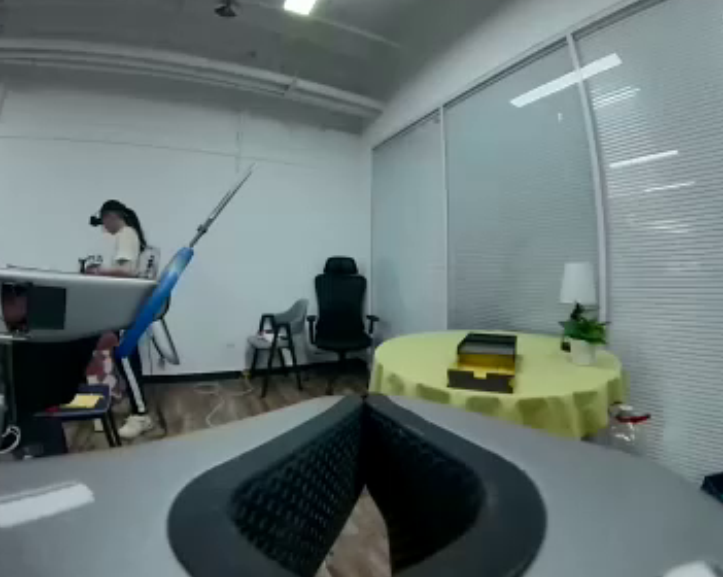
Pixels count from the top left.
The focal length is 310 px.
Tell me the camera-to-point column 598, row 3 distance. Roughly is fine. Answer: Approximately 1.0 m.
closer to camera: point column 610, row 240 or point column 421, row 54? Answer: The nearer one is point column 610, row 240.
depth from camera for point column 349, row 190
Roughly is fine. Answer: Depth: 3.2 m.
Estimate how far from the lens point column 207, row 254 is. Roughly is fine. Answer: It's roughly 2.7 m from the lens.
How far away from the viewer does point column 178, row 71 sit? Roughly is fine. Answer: 2.0 m or so.
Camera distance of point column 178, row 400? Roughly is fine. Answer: That's 2.3 m.
